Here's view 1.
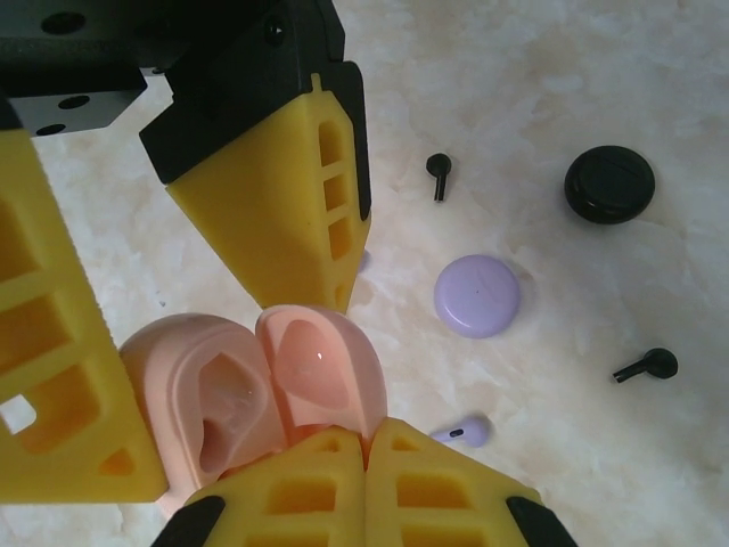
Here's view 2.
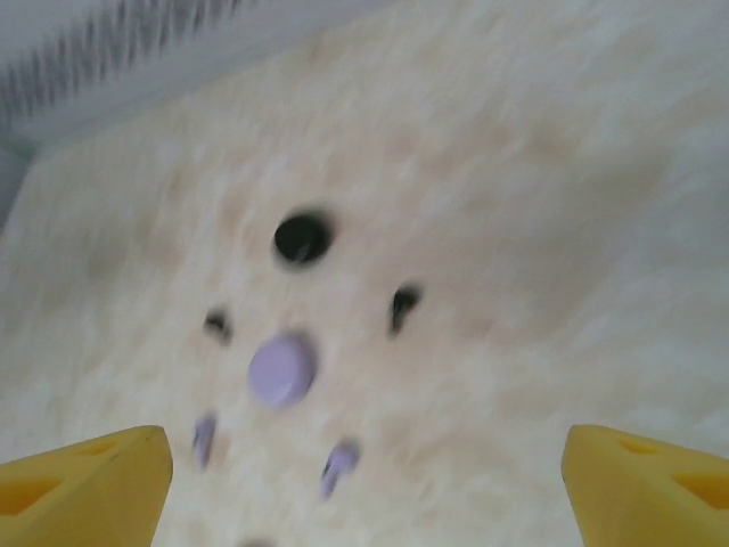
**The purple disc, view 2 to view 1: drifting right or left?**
Right.

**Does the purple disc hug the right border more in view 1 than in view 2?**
Yes.

